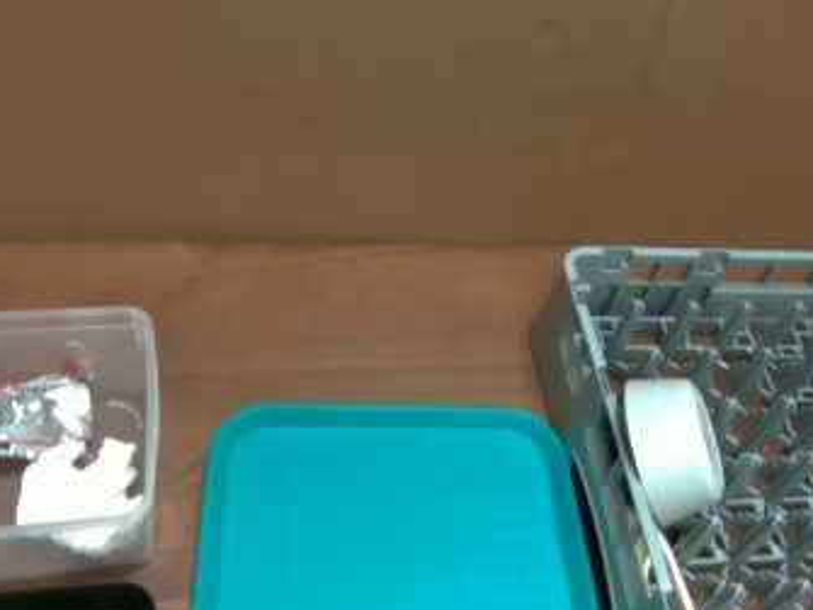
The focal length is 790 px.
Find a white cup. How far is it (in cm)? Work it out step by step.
Location: (675, 455)
Opposite edges: (649, 379), (697, 511)
Size in the image = √((697 - 649)² + (511 - 379)²) = 140 px
Actual size ≈ 10.4 cm
Depth = focal length · actual size / size in the image = 790 · 10.4 / 140 = 58.7 cm
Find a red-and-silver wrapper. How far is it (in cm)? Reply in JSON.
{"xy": [8, 421], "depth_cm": 60.4}
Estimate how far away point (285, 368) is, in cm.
72.0
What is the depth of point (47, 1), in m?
0.601
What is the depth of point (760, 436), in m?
0.708
